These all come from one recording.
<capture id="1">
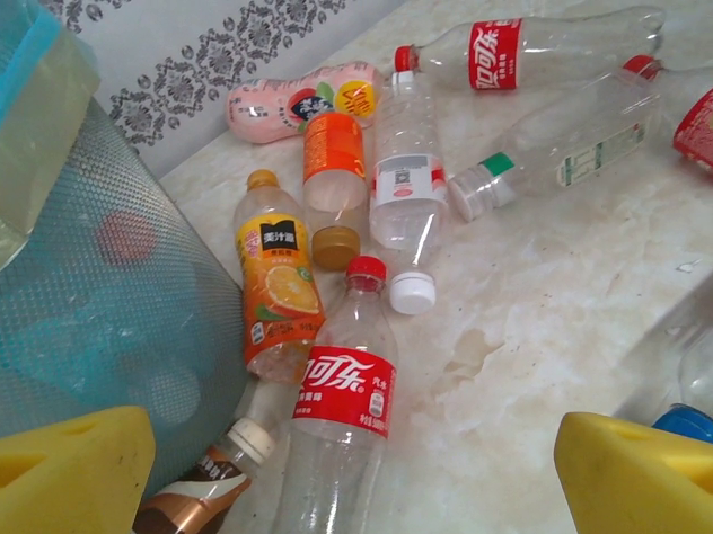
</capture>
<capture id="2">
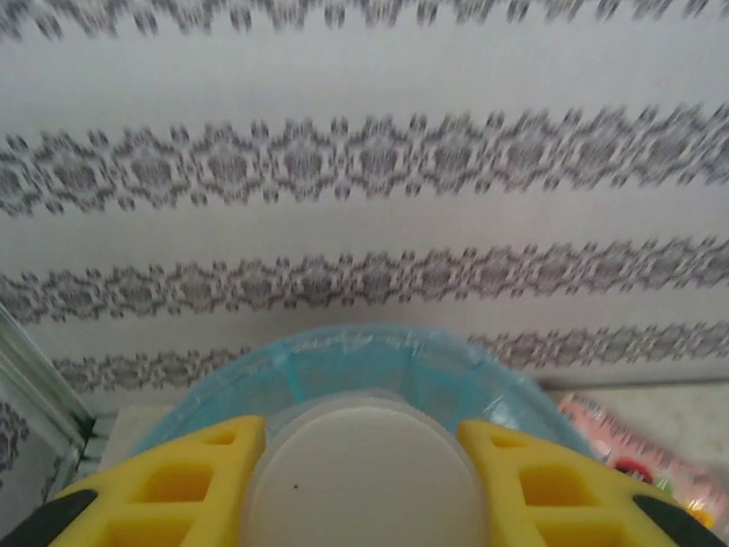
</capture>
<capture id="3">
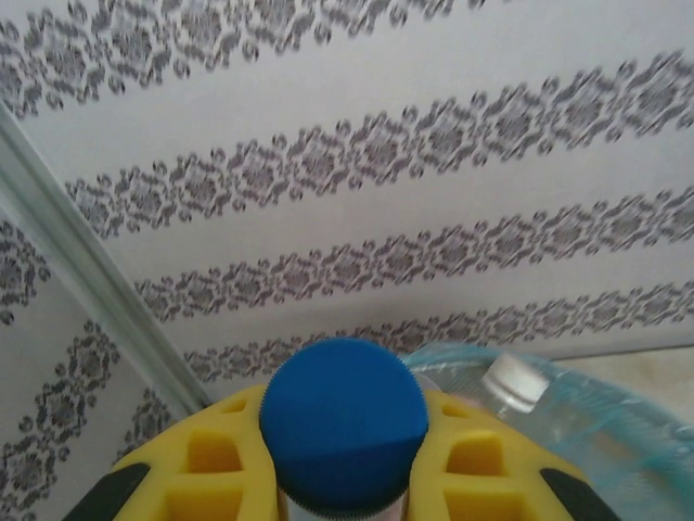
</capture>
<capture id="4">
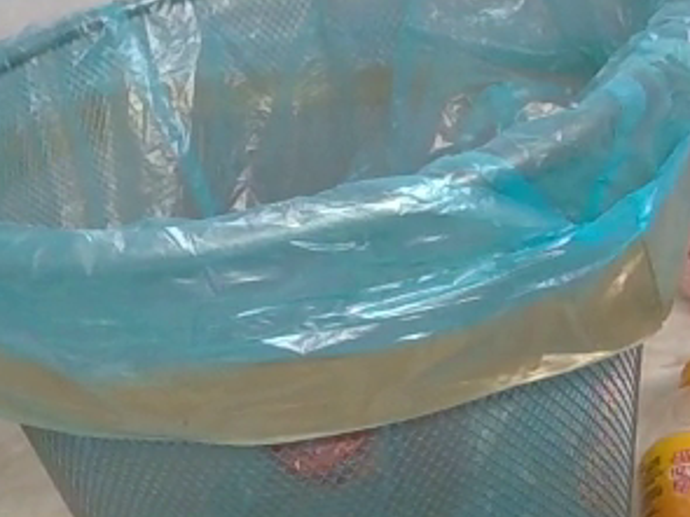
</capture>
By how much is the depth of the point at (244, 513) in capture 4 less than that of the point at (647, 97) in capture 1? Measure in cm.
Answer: 7.0 centimetres
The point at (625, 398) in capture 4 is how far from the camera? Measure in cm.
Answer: 29.0 centimetres
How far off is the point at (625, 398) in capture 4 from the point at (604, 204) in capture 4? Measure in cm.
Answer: 9.8 centimetres
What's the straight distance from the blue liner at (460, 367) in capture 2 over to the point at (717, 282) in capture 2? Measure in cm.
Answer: 38.4 centimetres
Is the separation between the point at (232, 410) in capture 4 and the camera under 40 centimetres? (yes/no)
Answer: yes
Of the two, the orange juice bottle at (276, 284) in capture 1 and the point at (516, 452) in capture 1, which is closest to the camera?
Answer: the point at (516, 452) in capture 1
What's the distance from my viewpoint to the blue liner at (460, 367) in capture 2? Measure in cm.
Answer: 28.8 centimetres
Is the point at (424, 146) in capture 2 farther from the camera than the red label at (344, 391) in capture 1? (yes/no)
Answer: yes
